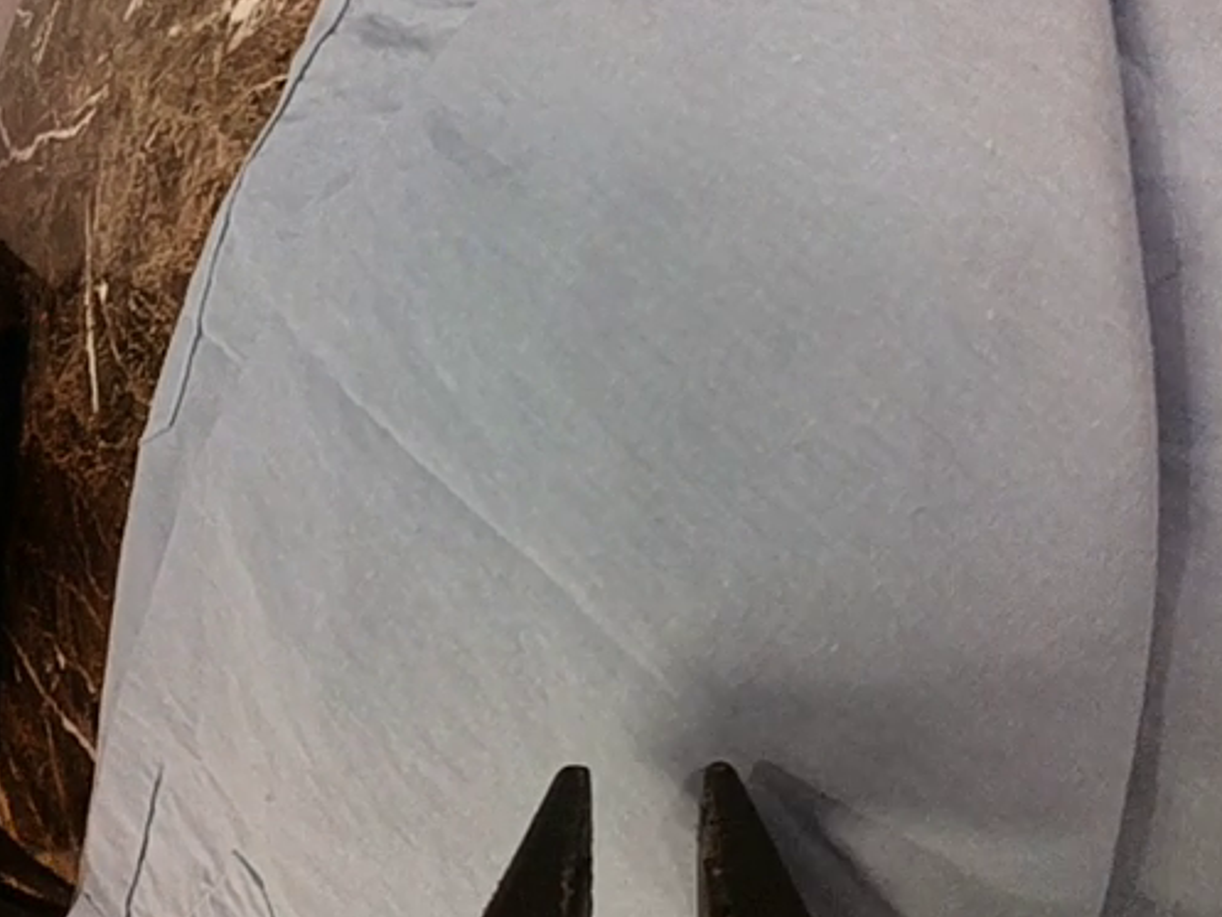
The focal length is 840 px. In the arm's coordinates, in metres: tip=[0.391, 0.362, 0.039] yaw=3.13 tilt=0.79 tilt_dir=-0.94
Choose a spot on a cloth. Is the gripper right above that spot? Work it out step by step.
Cloth: at (815, 313)
Going straight down, the gripper lands at: (697, 768)
Offset right in the image: about 0.018 m
Offset up in the image: about 0.060 m
Image right, in the arm's axes = (cos(yaw), sin(yaw)) = (cos(3.13), sin(3.13)) = (-1.000, 0.012)
Image up, in the arm's axes = (-sin(yaw), cos(yaw)) = (-0.012, -1.000)
Move = offset right * image right + offset up * image up = 0.018 * (-1.000, 0.012) + 0.060 * (-0.012, -1.000) = (-0.019, -0.060) m
Goal = tip + move = (0.391, 0.362) + (-0.019, -0.060) = (0.372, 0.302) m
Length of the move = sqrt((-0.019)^2 + (-0.060)^2) = 0.063 m
Lined up (within 0.02 m)? 0.063 >= 0.02, so no
